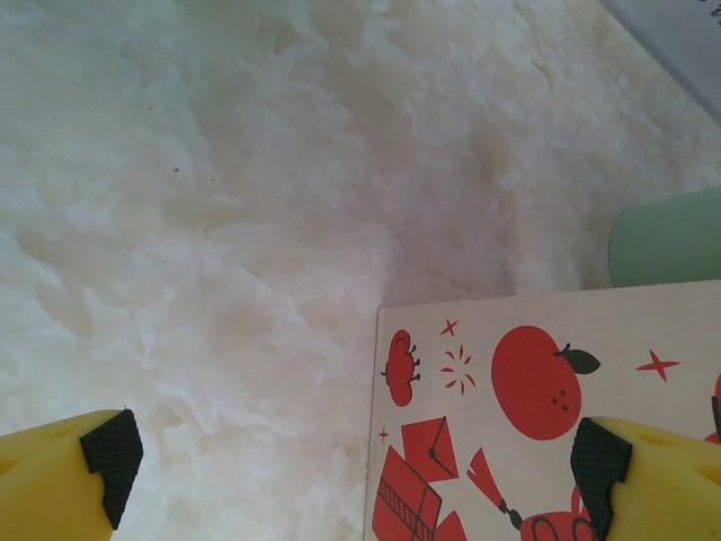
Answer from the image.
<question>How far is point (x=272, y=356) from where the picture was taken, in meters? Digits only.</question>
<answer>0.226</answer>
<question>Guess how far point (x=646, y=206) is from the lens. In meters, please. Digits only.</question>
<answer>0.354</answer>
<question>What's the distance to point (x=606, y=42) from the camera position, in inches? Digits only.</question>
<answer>15.3</answer>
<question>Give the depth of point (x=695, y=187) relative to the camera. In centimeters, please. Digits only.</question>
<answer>42.2</answer>
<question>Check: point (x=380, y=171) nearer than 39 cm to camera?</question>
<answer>yes</answer>
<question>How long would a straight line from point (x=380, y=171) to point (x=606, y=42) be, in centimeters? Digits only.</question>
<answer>28.2</answer>
